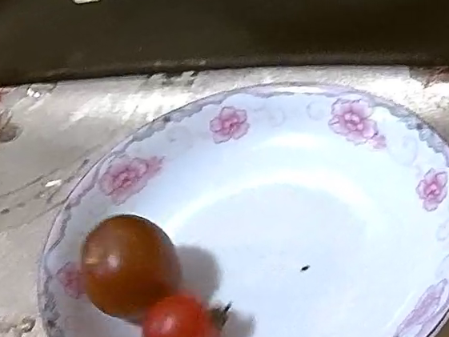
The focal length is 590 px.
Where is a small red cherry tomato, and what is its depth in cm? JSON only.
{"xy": [179, 328], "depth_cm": 21.6}
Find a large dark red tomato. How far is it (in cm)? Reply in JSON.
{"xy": [128, 265], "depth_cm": 21.9}
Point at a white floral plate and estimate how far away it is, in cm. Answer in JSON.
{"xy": [386, 149], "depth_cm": 26.1}
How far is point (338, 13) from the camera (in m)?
0.30
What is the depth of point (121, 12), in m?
0.34
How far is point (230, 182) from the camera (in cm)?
28.6
